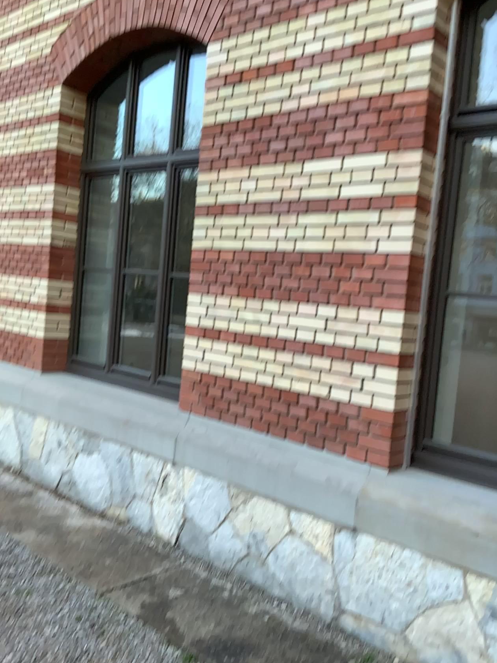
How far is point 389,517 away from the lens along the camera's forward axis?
297cm

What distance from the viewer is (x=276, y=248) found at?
3566 mm

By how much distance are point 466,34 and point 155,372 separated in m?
3.10

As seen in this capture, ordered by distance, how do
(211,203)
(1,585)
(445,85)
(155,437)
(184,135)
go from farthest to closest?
1. (184,135)
2. (155,437)
3. (211,203)
4. (1,585)
5. (445,85)

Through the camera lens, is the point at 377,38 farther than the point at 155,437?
No

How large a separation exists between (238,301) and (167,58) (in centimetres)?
209

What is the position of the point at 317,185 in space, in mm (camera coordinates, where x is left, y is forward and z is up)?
(-375, 3382, 785)

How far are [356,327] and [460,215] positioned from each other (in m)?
0.83

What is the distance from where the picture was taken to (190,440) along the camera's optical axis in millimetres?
3947

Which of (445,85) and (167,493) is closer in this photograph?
(445,85)

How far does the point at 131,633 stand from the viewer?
2948 mm

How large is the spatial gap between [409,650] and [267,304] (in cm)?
188

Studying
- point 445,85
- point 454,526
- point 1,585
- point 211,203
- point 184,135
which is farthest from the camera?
point 184,135

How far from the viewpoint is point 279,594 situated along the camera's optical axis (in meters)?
3.32

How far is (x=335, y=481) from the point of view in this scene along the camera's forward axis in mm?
3203

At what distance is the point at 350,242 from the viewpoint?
3239 mm

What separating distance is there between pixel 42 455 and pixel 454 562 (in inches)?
129

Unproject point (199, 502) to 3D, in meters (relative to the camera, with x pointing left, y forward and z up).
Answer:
(0.30, 3.82, -1.04)

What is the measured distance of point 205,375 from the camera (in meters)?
3.94

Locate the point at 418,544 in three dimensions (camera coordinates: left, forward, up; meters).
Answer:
(-0.79, 2.88, -0.98)

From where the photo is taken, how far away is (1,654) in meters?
2.75

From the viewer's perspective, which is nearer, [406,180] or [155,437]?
[406,180]

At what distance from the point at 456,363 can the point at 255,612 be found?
1.81m
